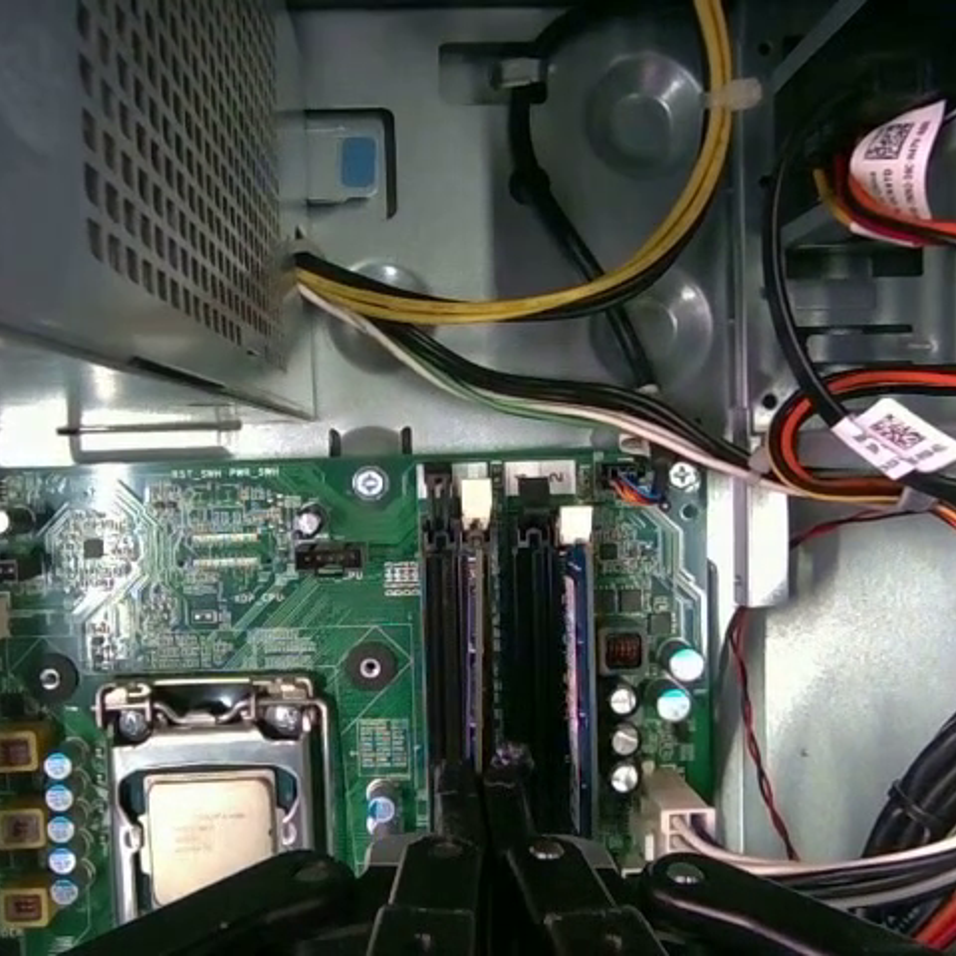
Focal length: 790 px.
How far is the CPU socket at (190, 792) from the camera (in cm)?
17.9
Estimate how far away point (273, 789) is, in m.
0.181
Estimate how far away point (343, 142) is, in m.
0.191
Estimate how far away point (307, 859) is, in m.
0.103
